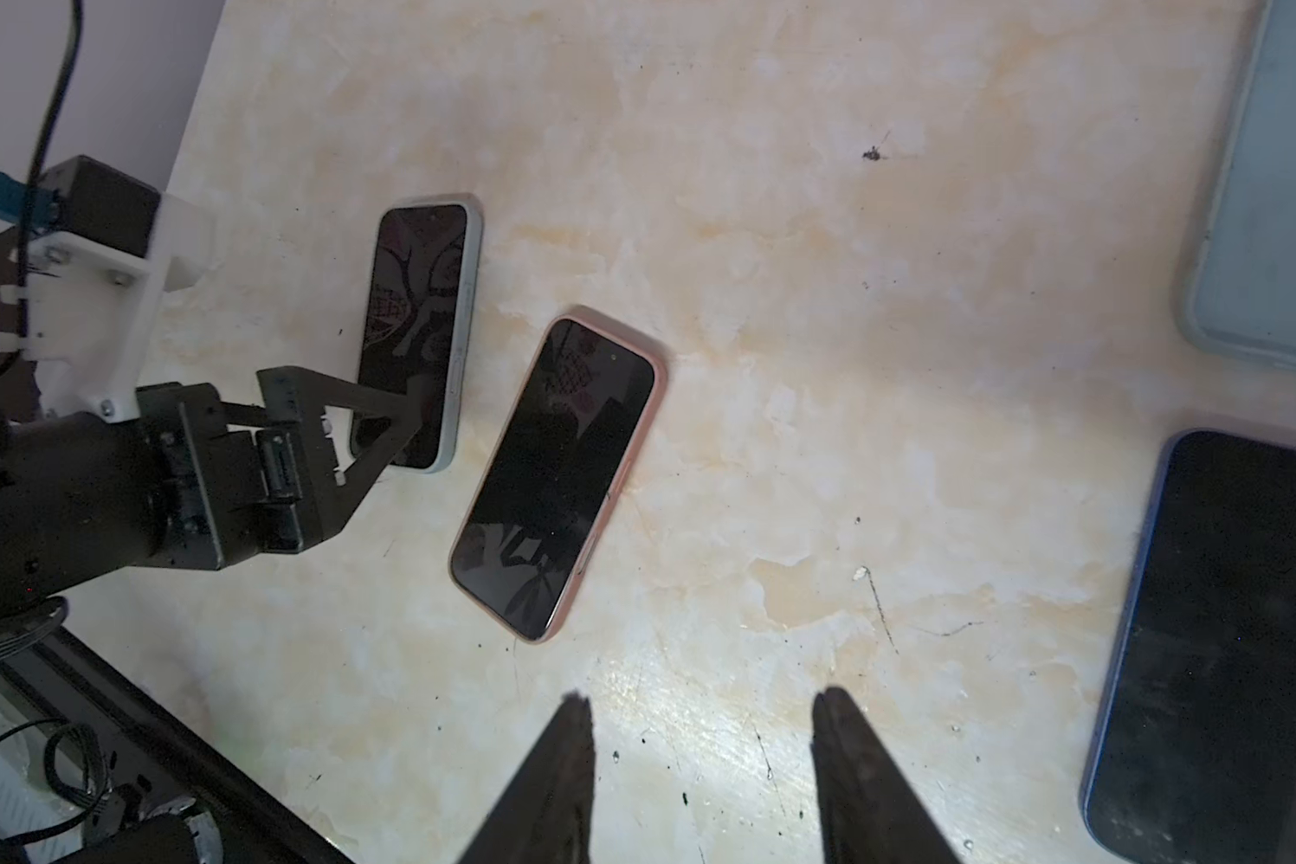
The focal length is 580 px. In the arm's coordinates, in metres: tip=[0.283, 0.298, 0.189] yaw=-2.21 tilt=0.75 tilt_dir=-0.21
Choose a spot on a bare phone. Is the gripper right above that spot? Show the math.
Bare phone: at (1259, 668)
Going straight down, the gripper lands at: (837, 590)
Error right in the image ≈ 0.144 m
Error up in the image ≈ -0.019 m
Image right, in the arm's axes = (cos(yaw), sin(yaw)) = (cos(-2.21), sin(-2.21)) = (-0.597, -0.803)
Image up, in the arm's axes = (-sin(yaw), cos(yaw)) = (0.803, -0.597)
Move = error right × image right + error up × image up = 0.144 × (-0.597, -0.803) + (-0.019) × (0.803, -0.597) = (-0.101, -0.104) m
Goal = tip + move = (0.283, 0.298) + (-0.101, -0.104) = (0.182, 0.194) m
Distance to move = √((-0.101)² + (-0.104)²) = 0.145 m
Lined up (within 0.02 m)? 0.145 ≥ 0.02, so no
